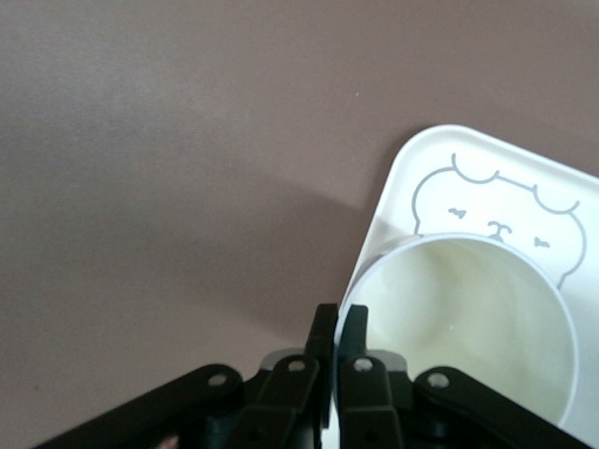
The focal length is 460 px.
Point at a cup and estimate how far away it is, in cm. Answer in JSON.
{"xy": [457, 300], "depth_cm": 20.9}
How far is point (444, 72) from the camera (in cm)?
25.8
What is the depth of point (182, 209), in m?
0.245
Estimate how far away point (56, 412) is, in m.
0.235
